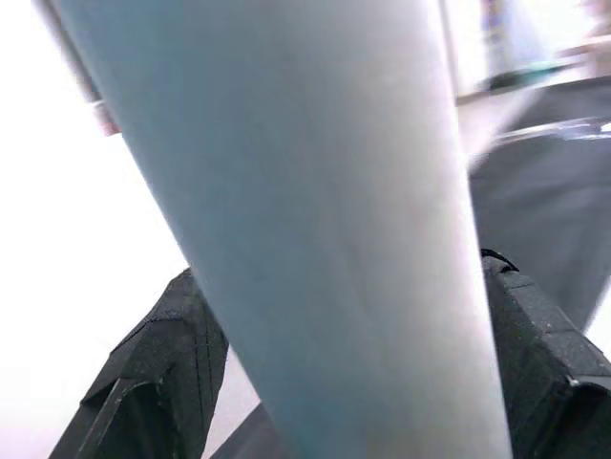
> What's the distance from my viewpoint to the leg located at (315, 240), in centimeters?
4.9
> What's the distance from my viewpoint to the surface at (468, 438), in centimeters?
6.4
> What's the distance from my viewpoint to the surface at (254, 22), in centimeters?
4.0
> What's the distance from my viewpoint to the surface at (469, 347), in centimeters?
6.0
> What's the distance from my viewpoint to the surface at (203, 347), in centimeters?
7.2
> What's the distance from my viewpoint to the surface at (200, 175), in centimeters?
4.6
